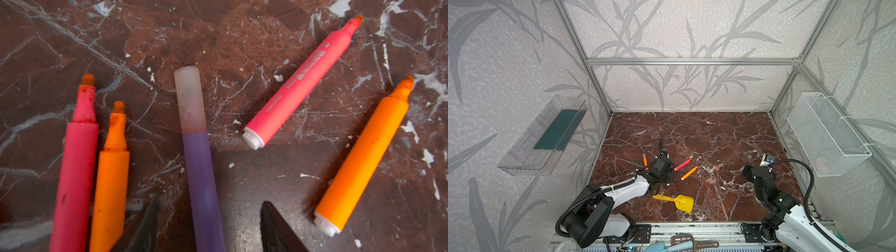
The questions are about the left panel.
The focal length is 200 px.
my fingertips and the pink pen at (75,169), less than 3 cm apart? Nope
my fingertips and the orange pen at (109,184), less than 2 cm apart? Nope
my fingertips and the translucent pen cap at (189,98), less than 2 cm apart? Nope
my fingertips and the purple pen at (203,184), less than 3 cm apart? Yep
